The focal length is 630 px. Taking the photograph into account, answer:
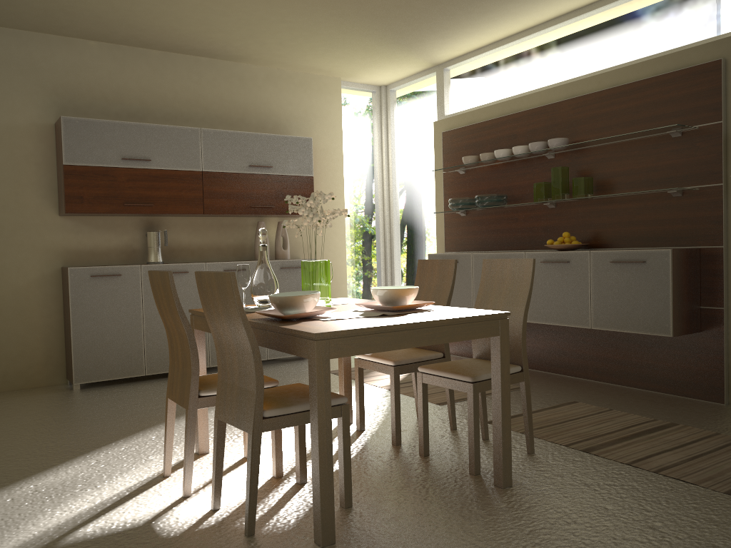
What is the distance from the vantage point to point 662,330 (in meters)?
4.14

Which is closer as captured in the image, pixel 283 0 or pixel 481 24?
pixel 283 0

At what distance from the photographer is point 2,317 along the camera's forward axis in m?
5.21

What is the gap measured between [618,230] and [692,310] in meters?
0.83

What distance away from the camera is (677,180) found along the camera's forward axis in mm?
4367

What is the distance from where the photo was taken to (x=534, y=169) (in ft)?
17.8

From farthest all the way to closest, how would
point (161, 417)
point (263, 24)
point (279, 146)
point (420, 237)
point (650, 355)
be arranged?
point (420, 237), point (279, 146), point (263, 24), point (650, 355), point (161, 417)

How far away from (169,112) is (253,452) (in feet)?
14.4

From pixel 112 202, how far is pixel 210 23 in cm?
170

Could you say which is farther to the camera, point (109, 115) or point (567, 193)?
point (109, 115)

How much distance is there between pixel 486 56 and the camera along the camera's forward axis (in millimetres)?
6042

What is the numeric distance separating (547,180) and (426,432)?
9.30ft

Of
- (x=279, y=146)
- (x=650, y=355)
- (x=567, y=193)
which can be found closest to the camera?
(x=650, y=355)

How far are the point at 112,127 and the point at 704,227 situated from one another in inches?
182

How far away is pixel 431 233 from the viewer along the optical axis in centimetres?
684

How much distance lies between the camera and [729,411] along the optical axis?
13.1 ft

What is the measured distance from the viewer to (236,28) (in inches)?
211

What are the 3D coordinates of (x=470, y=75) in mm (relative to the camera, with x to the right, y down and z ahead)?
(1036, -1949, 6229)

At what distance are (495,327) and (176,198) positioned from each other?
12.3ft

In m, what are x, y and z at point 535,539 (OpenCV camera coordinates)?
(0.63, 0.98, 2.34)

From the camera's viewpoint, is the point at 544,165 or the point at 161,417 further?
the point at 544,165

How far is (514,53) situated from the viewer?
18.9 feet

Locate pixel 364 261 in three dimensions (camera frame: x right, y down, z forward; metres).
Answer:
(-0.01, -0.14, 7.32)
